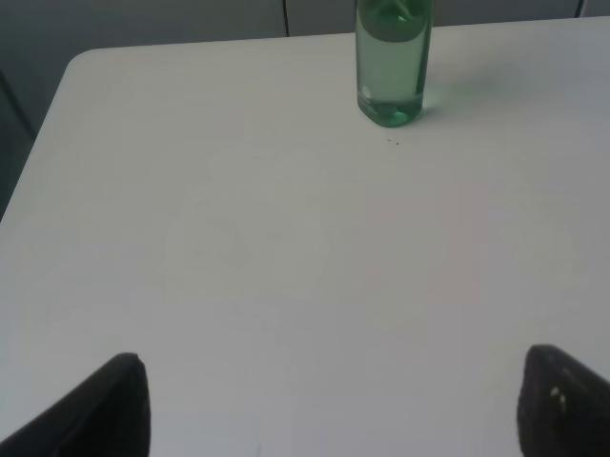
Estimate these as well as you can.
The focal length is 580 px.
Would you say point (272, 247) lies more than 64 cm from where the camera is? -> No
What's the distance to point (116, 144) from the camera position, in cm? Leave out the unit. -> 55
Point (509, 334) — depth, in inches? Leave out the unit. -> 16
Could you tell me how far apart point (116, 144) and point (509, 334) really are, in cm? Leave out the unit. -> 38
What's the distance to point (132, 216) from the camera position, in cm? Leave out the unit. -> 49
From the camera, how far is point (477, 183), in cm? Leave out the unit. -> 49
